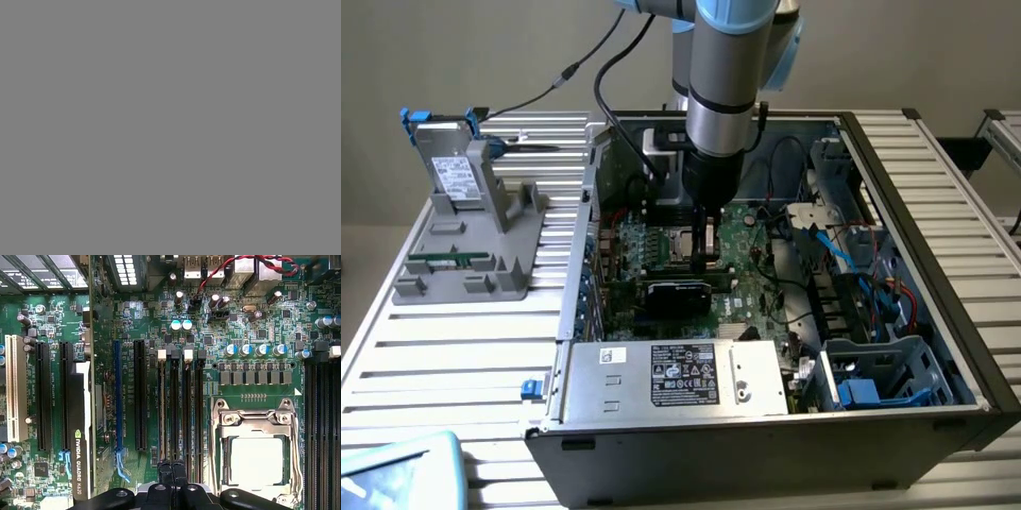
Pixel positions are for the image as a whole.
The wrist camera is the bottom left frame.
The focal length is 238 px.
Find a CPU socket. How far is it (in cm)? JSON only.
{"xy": [255, 457], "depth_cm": 19.7}
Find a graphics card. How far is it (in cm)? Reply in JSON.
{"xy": [79, 435], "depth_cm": 13.3}
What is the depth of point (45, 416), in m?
0.199
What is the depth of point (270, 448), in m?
0.197
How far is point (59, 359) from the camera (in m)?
0.199
